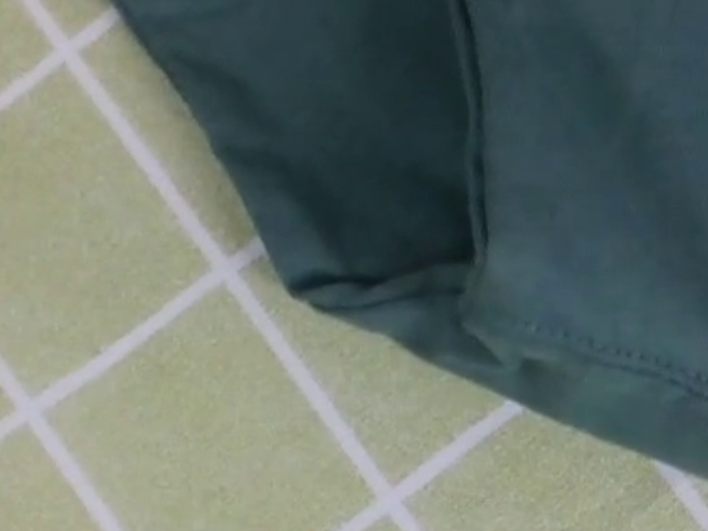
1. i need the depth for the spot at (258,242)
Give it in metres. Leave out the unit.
0.276
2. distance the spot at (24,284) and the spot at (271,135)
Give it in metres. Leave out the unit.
0.052
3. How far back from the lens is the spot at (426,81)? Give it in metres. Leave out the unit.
0.271
